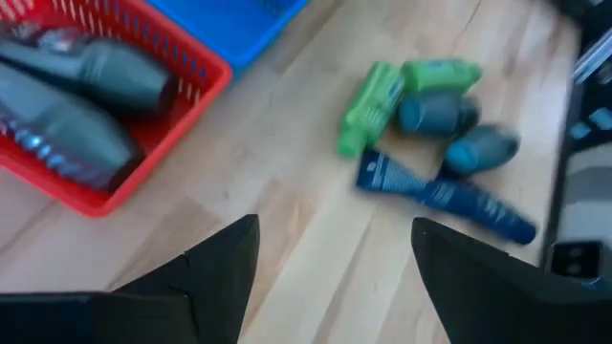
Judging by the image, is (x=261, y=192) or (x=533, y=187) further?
(x=533, y=187)

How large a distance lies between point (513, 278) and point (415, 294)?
0.216m

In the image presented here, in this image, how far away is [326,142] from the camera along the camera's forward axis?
27.0 cm

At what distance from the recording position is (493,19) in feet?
1.409

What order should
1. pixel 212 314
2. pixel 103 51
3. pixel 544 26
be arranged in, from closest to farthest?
pixel 212 314
pixel 103 51
pixel 544 26

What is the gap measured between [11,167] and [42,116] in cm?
3.5

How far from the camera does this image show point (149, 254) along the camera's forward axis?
0.643 ft

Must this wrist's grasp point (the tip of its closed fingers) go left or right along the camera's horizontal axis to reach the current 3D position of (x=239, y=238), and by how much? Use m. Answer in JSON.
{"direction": "left", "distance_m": 0.029}

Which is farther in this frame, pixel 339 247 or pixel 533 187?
pixel 533 187

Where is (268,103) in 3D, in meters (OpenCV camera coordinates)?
(-0.034, -0.060, 0.259)

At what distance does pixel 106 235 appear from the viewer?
0.190 m

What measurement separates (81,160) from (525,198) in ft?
1.340

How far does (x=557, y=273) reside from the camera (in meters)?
0.294

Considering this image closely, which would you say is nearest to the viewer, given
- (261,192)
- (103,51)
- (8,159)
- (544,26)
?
(8,159)

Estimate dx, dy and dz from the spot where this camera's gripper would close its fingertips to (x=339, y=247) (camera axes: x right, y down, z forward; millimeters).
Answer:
(15, 38, 137)

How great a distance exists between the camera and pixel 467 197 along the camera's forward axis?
0.877ft

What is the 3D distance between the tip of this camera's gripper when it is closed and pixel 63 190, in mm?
133

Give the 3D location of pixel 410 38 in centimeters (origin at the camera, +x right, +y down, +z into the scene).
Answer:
(11.6, -15.6, 35.1)

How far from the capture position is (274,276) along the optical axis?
0.221 meters

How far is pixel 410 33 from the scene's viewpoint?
0.354 m

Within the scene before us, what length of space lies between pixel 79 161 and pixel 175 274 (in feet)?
0.447

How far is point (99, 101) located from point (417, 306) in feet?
0.895

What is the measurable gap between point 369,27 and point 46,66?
284 millimetres

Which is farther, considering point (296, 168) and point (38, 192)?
point (296, 168)

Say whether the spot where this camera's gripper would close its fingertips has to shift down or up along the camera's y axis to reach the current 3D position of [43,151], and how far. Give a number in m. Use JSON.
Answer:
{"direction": "up", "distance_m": 0.031}

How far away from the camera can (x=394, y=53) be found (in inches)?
13.12

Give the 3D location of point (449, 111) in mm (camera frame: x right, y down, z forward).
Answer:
(128, -58, 279)
